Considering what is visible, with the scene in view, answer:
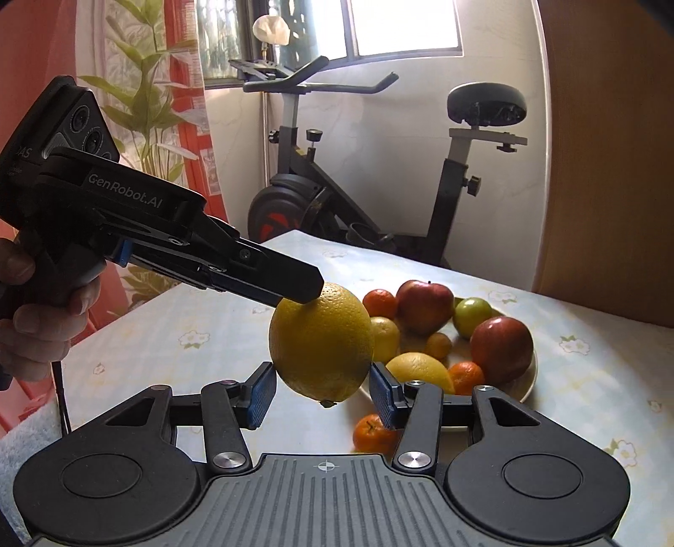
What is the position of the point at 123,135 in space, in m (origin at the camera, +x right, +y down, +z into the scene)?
(-0.504, -0.411, 0.612)

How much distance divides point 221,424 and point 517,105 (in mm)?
757

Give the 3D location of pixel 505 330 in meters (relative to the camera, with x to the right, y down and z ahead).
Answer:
(0.162, 0.030, 0.246)

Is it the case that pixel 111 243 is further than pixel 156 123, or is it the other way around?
pixel 156 123

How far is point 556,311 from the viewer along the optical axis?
35.4 centimetres

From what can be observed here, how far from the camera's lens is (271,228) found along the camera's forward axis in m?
1.219

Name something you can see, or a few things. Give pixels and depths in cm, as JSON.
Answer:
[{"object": "small orange", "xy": [373, 434], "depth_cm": 22.0}, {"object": "exercise bike", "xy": [335, 189], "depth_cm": 97.7}]

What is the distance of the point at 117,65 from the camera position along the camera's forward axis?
0.513m

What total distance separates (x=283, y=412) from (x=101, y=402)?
0.228m

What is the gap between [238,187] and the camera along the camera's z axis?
4.369ft

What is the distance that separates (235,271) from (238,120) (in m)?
1.385

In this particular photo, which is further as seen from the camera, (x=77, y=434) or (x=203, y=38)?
(x=203, y=38)

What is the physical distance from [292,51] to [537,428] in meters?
1.735

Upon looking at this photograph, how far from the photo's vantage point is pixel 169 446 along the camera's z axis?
59 millimetres

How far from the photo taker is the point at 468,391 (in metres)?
0.238

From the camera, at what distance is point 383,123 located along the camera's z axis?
103.9cm

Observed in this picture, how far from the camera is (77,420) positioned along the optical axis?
269mm

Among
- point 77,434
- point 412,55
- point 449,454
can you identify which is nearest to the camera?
point 77,434
